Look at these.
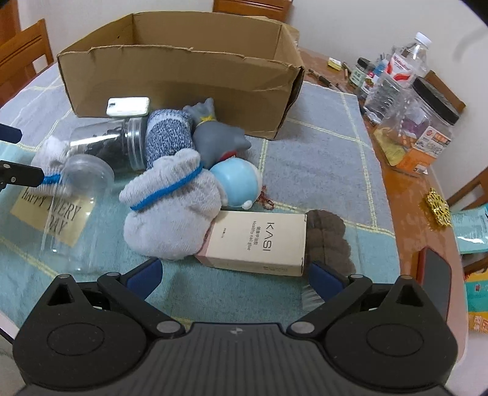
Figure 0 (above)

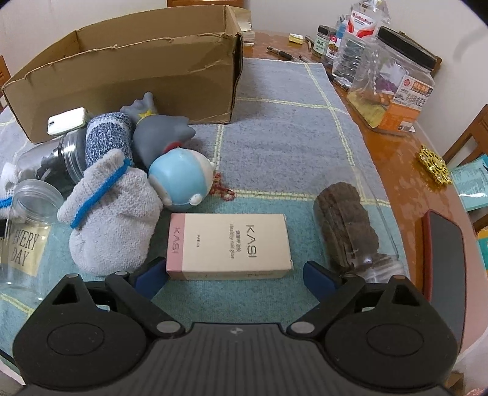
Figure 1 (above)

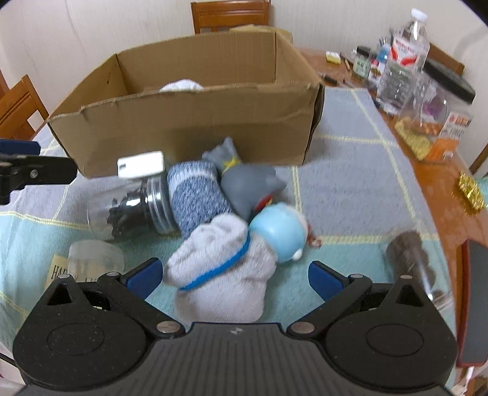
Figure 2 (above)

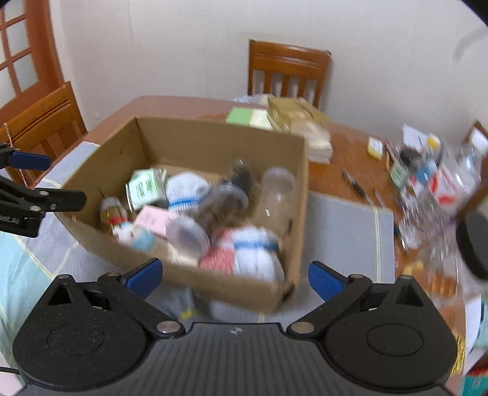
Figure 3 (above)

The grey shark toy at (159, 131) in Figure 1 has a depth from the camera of 0.174 meters.
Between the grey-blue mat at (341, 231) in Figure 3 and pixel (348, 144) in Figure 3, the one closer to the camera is the grey-blue mat at (341, 231) in Figure 3.
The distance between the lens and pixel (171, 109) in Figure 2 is 0.181 meters.
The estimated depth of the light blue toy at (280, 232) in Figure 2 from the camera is 0.164 meters.
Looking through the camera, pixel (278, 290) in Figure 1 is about 0.151 meters away.
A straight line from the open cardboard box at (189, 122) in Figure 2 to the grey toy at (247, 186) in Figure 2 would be 0.079 meters long.
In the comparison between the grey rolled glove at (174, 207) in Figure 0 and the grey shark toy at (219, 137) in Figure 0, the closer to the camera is the grey rolled glove.
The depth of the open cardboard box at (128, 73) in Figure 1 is 0.165 meters.
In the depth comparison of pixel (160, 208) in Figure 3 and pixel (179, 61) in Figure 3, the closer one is pixel (160, 208) in Figure 3.
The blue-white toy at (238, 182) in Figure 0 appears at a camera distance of 0.181 meters.
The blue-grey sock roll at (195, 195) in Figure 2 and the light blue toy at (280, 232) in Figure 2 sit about 0.069 meters from each other.
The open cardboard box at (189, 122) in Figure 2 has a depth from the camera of 0.194 meters.
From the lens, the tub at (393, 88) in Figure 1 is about 0.210 meters away.
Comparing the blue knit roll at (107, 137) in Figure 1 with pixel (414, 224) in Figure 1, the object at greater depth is pixel (414, 224) in Figure 1.
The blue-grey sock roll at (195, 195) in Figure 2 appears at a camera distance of 0.169 meters.
